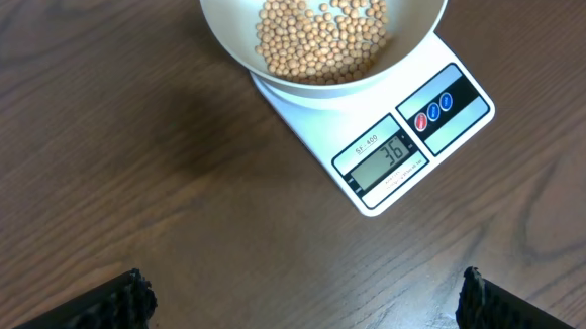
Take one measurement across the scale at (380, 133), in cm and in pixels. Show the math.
Actual span ≈ 15.3 cm
Edges: (309, 149), (439, 40)
Span in the image = √((439 - 309)² + (149 - 40)²) = 170 px
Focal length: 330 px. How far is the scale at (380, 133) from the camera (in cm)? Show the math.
Depth = focal length × actual span / span in the image = 330 × 15.3 / 170 = 29.7 cm
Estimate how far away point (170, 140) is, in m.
0.31
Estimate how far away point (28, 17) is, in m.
0.34
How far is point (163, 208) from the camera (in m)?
0.30
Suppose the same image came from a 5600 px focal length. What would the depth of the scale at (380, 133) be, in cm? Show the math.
Depth = focal length × actual span / span in the image = 5600 × 15.3 / 170 = 504.0 cm
